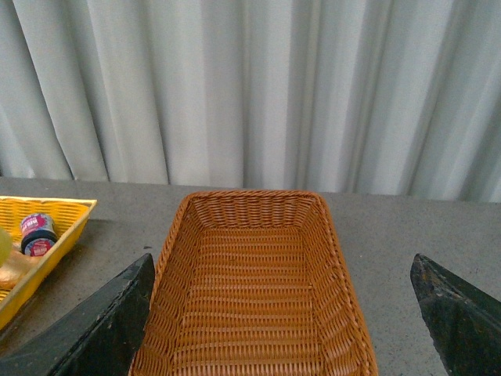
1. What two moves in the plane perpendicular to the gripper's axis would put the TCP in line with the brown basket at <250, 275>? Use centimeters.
0.9 cm to the left, 26.3 cm down
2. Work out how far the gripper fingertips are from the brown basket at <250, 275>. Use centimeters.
36.8 cm
